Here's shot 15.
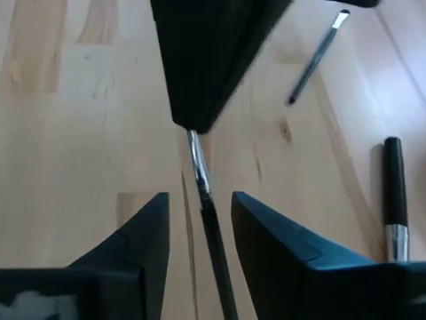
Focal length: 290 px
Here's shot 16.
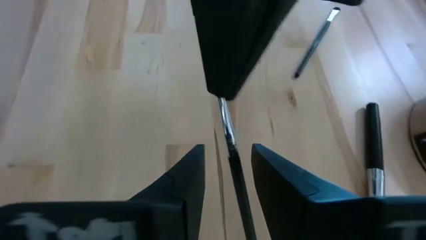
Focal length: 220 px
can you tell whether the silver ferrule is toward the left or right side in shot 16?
right
